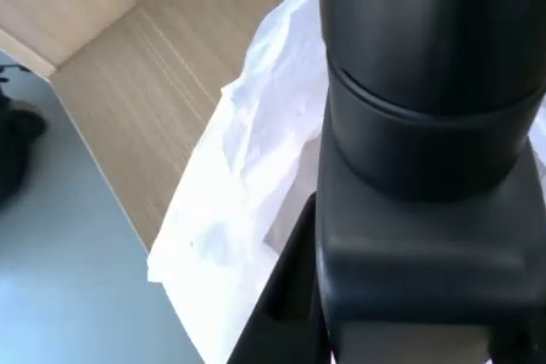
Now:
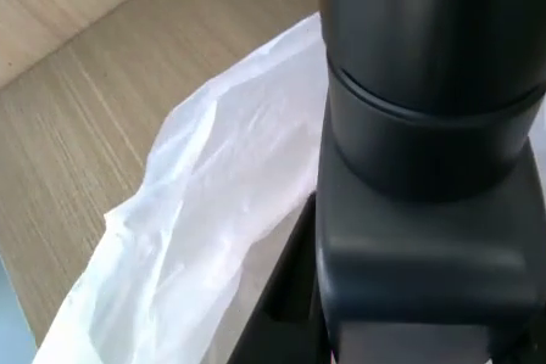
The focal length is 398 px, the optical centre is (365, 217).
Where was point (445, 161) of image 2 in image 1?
on the gripper
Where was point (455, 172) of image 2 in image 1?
on the gripper
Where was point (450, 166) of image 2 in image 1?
on the gripper
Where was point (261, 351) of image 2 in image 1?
on the gripper
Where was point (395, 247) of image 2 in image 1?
on the gripper
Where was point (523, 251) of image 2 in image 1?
on the gripper
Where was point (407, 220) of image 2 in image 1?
on the gripper
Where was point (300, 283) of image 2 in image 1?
on the gripper
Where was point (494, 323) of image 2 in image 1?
on the gripper
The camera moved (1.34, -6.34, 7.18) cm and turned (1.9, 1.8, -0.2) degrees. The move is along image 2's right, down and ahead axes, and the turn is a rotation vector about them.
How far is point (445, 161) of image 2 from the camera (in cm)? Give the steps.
In image 1: it moves with the camera, so can't triangulate
Estimated depth ≈ 6.1 cm
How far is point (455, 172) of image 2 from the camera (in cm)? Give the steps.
In image 1: it moves with the camera, so can't triangulate
Estimated depth ≈ 6.3 cm
